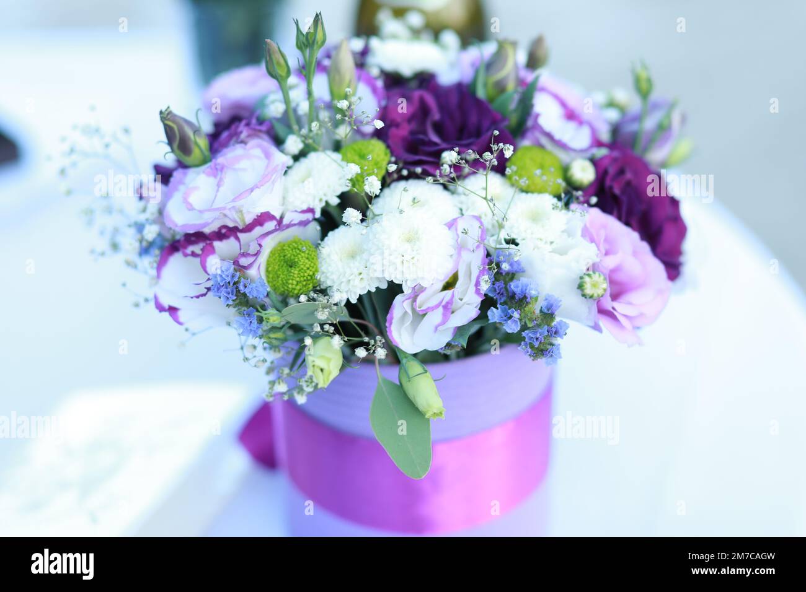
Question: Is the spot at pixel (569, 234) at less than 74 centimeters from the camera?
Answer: yes

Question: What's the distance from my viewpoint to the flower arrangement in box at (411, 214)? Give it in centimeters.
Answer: 50.6 centimeters

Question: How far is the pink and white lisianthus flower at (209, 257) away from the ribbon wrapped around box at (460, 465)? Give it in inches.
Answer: 6.5 inches

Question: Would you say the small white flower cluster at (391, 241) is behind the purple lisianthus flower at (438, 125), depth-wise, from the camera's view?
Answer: no

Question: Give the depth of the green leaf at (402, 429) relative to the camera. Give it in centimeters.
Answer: 51.7 centimeters

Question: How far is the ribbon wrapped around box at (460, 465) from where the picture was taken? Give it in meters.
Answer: 0.584 meters

